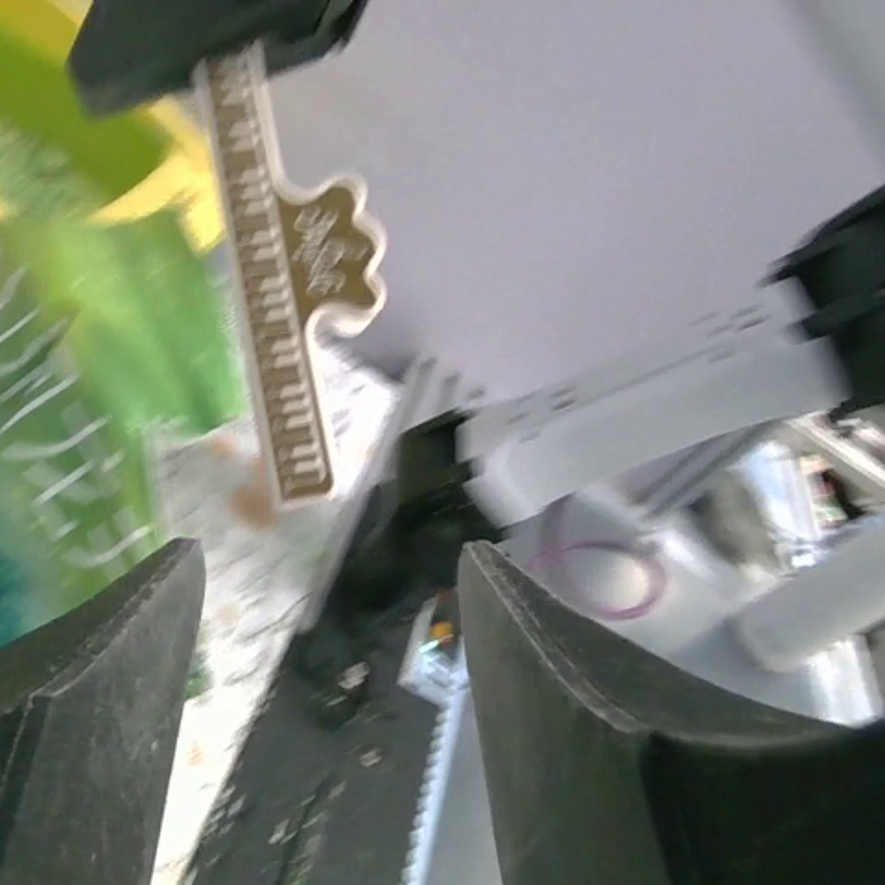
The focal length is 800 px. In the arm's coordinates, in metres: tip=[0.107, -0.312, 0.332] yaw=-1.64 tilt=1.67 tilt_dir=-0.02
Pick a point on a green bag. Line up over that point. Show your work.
Green bag: at (76, 354)
Where the gripper would land: below the picture
Error right in the picture ≈ -0.061 m
Error up in the picture ≈ 0.165 m
Picture right, in the arm's axes = (cos(yaw), sin(yaw)) = (cos(-1.64), sin(-1.64)) = (-0.069, -0.998)
Picture up, in the arm's axes = (-sin(yaw), cos(yaw)) = (0.998, -0.069)
Move = error right * picture right + error up * picture up = -0.061 * (-0.069, -0.998) + 0.165 * (0.998, -0.069) = (0.169, 0.049) m
New position = tip + move = (0.107, -0.312) + (0.169, 0.049) = (0.276, -0.263) m
Length of the move = sqrt(0.169^2 + 0.049^2) = 0.176 m
Lined up before the move (within 0.02 m)? 0.176 >= 0.02, so no
